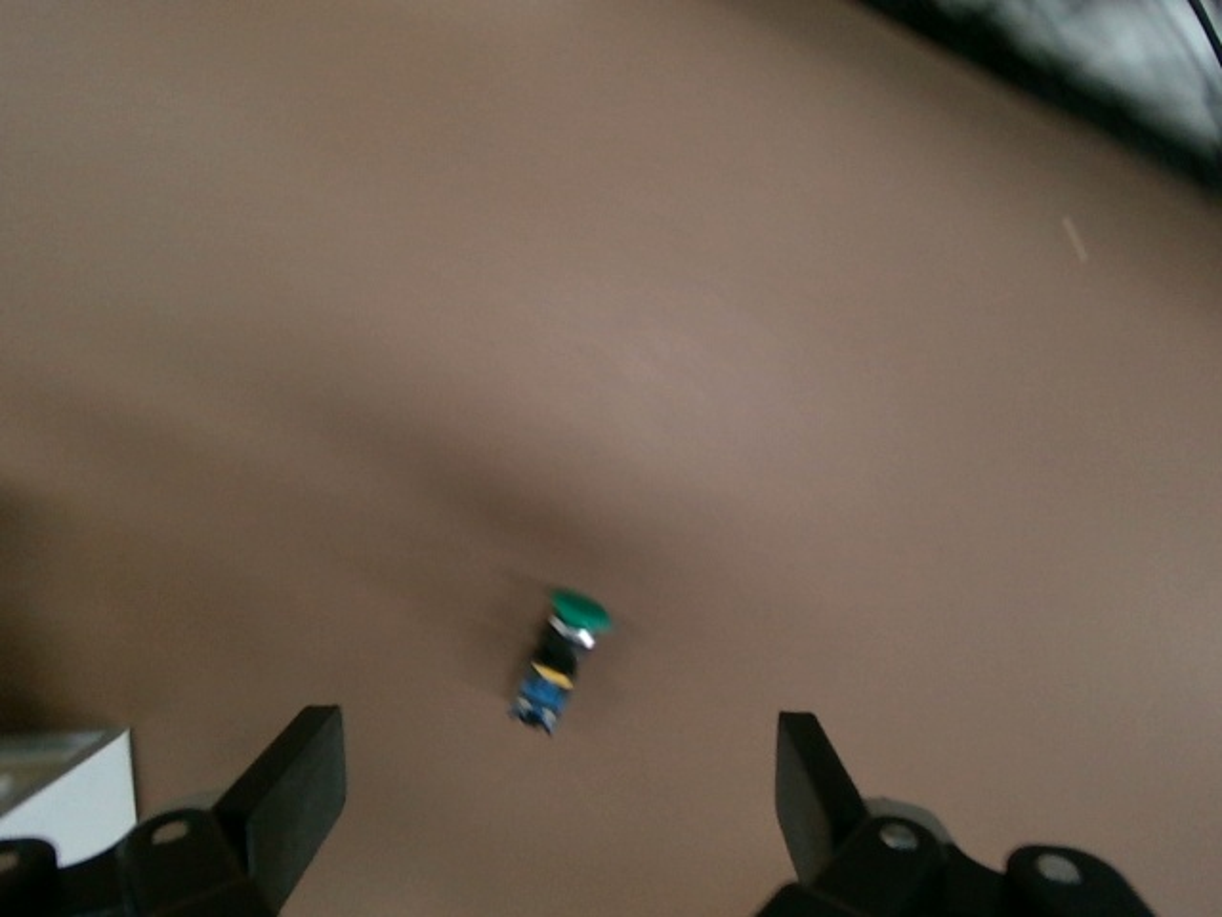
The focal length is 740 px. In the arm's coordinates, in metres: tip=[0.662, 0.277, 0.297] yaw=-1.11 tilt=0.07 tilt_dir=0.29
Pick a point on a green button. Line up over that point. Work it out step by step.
Green button: pixel (558, 660)
Spot straight below the gripper: (588, 533)
Offset right in the image ≈ -0.019 m
Offset up in the image ≈ -0.071 m
Image right, in the arm's axes = (cos(yaw), sin(yaw)) = (cos(-1.11), sin(-1.11)) = (0.445, -0.896)
Image up, in the arm's axes = (-sin(yaw), cos(yaw)) = (0.896, 0.445)
Move = offset right × image right + offset up × image up = -0.019 × (0.445, -0.896) + (-0.071) × (0.896, 0.445) = (-0.072, -0.015) m
Target = tip + move = (0.662, 0.277) + (-0.072, -0.015) = (0.590, 0.262) m
Distance to move = √((-0.072)² + (-0.015)²) = 0.074 m
Lined up to begin with (within 0.02 m)? 0.074 ≥ 0.02, so no
